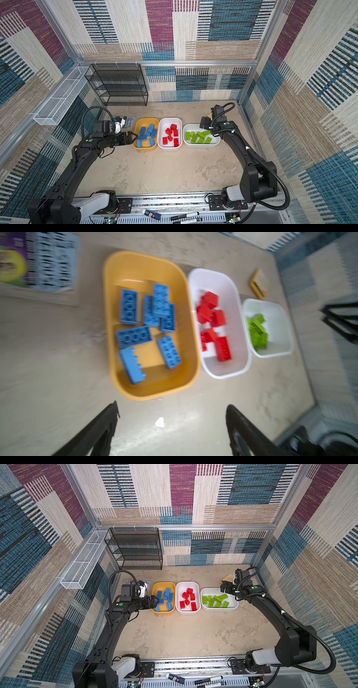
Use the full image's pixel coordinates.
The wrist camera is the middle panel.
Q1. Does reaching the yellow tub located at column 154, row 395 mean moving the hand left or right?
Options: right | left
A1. left

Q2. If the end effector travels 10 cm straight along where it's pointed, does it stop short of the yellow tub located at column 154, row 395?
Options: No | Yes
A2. No

